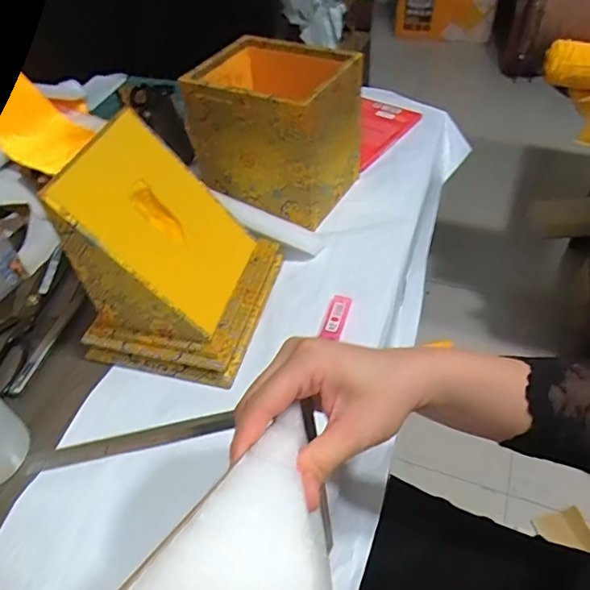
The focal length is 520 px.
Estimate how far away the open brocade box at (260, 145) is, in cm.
68.7
